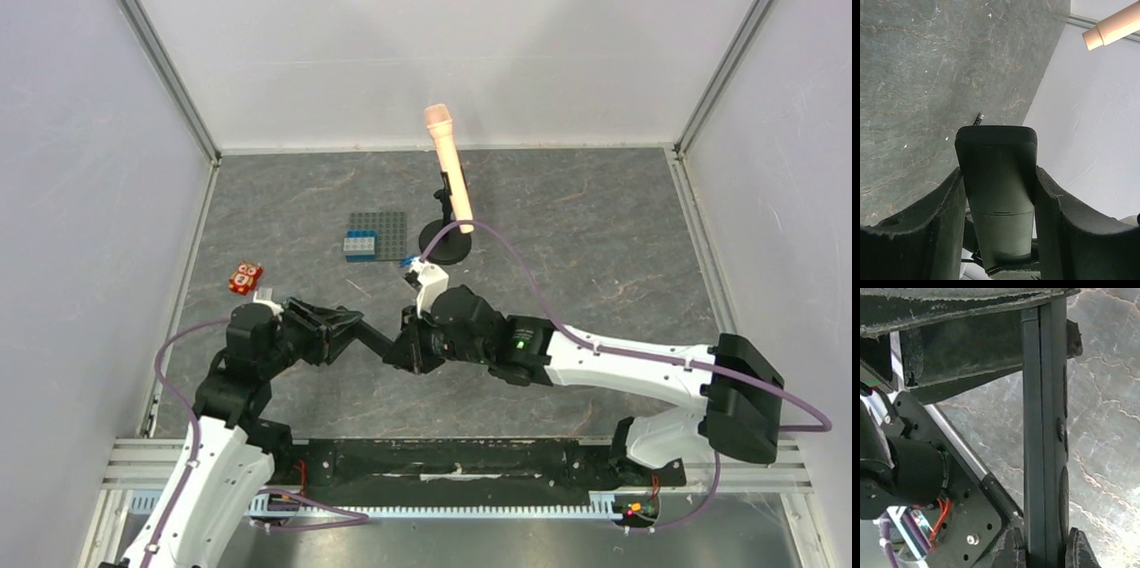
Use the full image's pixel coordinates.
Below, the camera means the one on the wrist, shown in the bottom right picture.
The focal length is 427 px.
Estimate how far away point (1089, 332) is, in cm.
33.5
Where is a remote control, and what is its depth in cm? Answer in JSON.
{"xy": [1044, 430], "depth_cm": 12.6}
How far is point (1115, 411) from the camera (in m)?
0.320
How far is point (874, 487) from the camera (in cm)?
31.4
